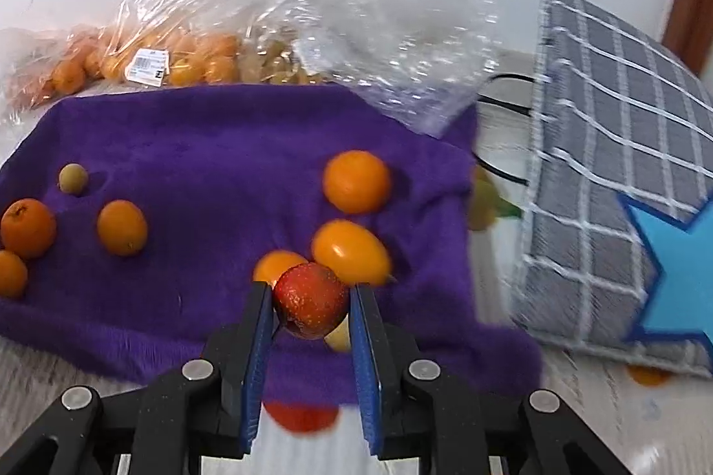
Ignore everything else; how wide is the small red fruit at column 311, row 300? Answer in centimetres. Best guess: 2.2 cm.
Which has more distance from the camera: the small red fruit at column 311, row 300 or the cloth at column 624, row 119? The cloth sits farther back.
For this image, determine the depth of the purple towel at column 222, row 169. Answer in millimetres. Somewhere near 277 mm.
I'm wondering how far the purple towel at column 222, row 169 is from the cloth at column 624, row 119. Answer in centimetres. Close to 31.2 cm.
